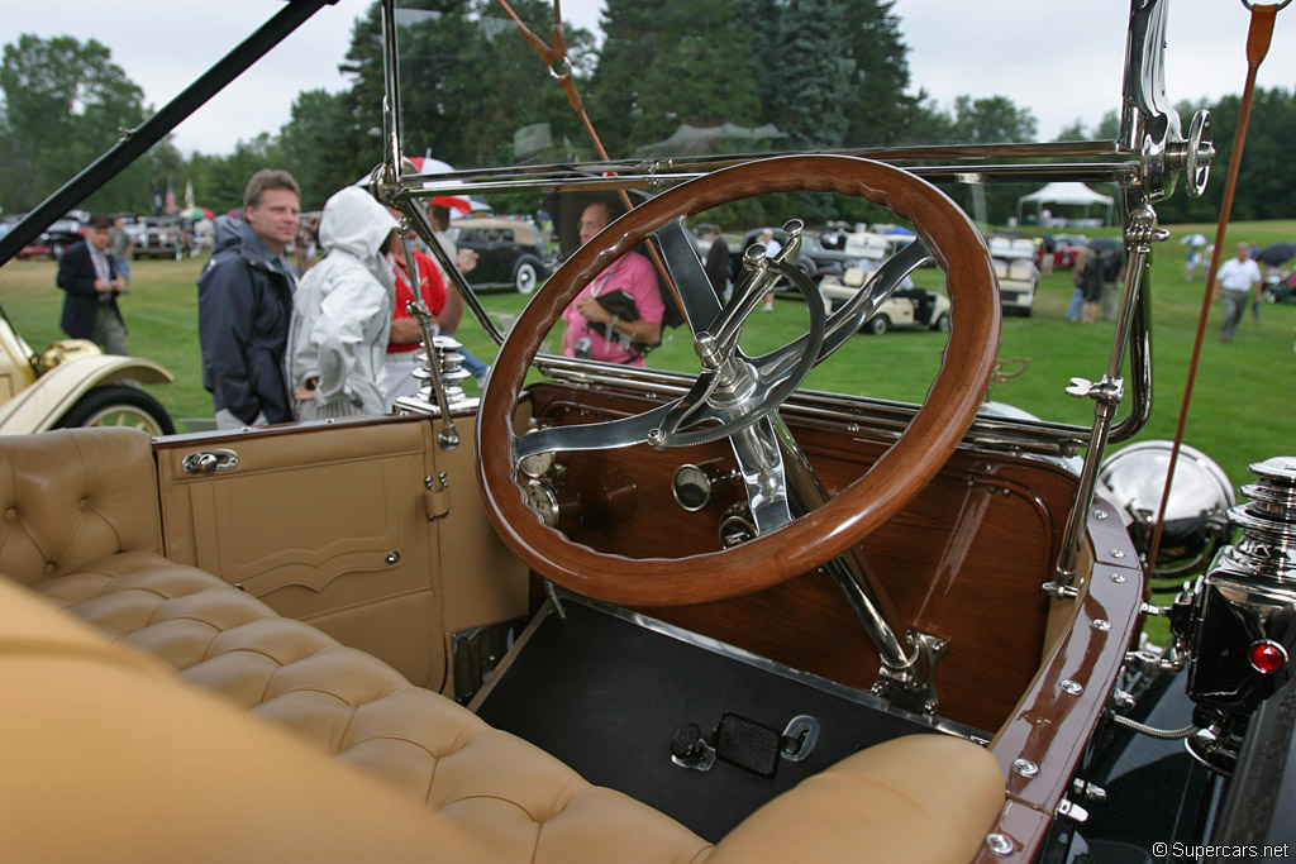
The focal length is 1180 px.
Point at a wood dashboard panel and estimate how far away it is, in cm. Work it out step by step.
Position in the image: (911, 555)
Edges: (565, 482), (1043, 606)
Size in pixels = √((1043 - 565)² + (606 - 482)²) = 494 px
Physical size ≈ 80.8 cm
Distance from the camera = focal length × physical size / size in pixels = 1180 × 80.8 / 494 = 193.0 cm
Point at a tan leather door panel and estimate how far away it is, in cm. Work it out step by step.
Position in the image: (320, 529)
Edges: (160, 443), (439, 596)
Size in pixels = √((439 - 160)² + (596 - 443)²) = 318 px
Physical size ≈ 60.0 cm
Distance from the camera = focal length × physical size / size in pixels = 1180 × 60.0 / 318 = 222.6 cm
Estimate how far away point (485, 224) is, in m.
2.328
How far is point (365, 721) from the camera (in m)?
1.697
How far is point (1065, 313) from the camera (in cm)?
172.3
